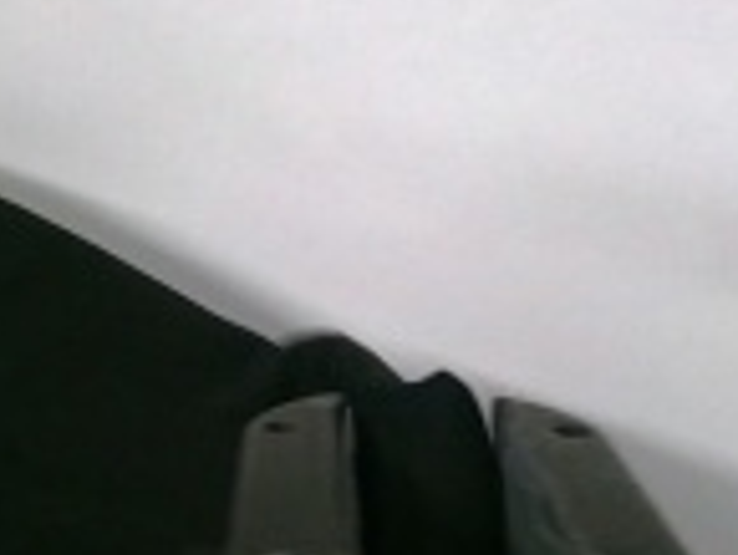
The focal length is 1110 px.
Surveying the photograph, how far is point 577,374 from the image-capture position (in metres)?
0.15

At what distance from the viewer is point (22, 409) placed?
0.16 metres

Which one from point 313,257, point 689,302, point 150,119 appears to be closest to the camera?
point 689,302

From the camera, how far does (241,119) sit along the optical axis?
0.690 feet

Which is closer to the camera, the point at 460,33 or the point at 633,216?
the point at 633,216

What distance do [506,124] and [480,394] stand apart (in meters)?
0.05

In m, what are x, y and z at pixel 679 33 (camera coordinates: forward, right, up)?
(0.189, 0.050, 0.039)

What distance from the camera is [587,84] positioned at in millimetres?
188

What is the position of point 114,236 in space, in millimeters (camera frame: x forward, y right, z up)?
(200, -46, 7)

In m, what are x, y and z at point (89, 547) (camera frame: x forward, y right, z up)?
(0.146, -0.038, -0.037)

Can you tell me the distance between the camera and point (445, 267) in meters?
0.17

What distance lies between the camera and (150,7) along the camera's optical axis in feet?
0.79

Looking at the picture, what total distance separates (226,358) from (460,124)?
0.06 meters

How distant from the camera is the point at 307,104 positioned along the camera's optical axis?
0.678 ft

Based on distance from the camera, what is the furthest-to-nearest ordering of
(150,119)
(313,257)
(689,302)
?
(150,119)
(313,257)
(689,302)

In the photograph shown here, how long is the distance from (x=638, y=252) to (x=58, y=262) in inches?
3.39

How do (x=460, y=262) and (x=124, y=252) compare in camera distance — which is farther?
(x=124, y=252)

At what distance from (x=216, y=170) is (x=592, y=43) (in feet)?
0.23

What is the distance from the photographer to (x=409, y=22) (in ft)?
0.69

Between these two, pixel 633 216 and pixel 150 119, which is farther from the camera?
pixel 150 119

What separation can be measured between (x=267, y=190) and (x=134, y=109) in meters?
0.04

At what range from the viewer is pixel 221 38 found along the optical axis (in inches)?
8.96
